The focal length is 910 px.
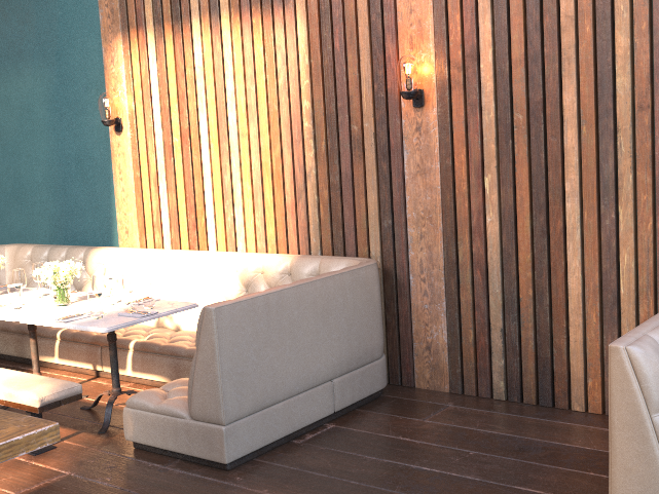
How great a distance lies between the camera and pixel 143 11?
6879mm

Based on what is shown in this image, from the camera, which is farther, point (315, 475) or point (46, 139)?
point (46, 139)

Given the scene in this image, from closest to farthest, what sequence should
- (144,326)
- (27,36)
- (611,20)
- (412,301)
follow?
(611,20) → (412,301) → (144,326) → (27,36)

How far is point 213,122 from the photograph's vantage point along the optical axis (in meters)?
6.62

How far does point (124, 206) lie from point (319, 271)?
6.99 ft

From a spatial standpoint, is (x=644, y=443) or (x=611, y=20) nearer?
(x=644, y=443)

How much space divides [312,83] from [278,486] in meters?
2.82

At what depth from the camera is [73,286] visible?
7.41 m

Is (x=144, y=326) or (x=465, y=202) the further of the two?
(x=144, y=326)

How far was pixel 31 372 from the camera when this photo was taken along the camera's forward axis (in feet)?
22.4

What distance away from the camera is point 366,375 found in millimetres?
5589

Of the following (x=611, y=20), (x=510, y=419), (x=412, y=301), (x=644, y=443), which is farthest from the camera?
(x=412, y=301)

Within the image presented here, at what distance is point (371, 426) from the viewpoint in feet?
17.1

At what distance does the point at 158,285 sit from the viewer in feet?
22.3

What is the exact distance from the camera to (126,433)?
4.97m

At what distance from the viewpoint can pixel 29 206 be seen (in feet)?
26.7

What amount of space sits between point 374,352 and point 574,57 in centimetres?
208

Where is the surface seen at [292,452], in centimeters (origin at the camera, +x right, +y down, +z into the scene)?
(-20, 109, 485)

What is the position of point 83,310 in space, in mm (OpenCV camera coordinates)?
(-1535, 399, 5588)

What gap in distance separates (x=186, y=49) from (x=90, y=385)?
2551 mm

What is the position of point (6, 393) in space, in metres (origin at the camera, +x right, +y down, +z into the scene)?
(-1.78, 0.81, 4.89)

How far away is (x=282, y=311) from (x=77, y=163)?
11.6ft

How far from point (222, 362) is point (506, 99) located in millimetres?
2238
